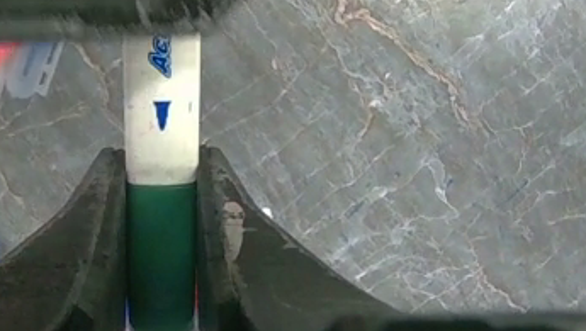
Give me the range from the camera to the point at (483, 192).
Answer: 28.9 cm
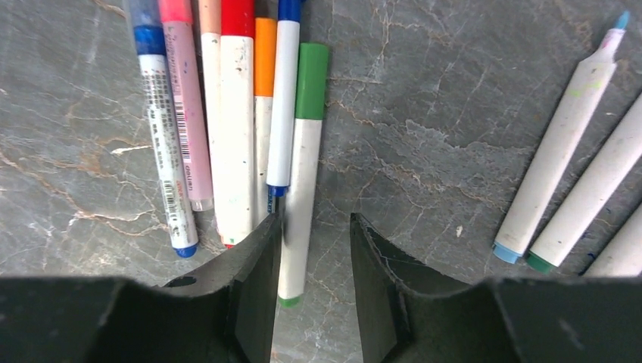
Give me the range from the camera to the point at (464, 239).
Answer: 16.0 cm
